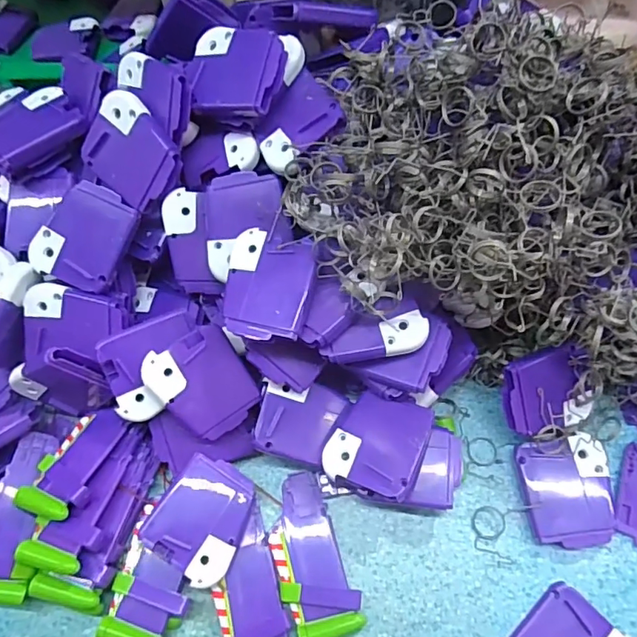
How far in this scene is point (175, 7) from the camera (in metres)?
0.32

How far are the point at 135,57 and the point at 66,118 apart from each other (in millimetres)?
57

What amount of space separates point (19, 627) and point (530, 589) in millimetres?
293

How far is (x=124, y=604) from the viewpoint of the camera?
0.28 meters

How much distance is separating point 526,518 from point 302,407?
150mm

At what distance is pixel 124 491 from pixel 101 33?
1.403 feet

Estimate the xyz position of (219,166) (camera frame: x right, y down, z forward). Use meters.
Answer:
(-0.061, -0.094, 0.312)

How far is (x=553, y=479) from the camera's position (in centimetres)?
30.2

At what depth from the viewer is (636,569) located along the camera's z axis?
0.29 metres

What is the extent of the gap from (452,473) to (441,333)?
81 mm

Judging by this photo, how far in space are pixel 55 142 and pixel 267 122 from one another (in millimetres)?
132

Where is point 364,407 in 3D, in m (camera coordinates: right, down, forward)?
(0.028, 0.054, 0.308)

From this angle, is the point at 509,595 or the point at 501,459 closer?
the point at 509,595

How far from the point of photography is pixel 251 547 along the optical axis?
30.1 centimetres

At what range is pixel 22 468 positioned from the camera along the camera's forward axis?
11.78 inches

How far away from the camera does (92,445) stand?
0.31 metres

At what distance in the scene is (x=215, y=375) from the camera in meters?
0.30

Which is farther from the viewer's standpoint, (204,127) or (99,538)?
(204,127)

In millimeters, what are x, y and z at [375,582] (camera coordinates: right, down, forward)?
(33, 154, 294)

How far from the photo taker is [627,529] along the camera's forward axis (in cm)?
29.7

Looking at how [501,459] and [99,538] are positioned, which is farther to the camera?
[501,459]
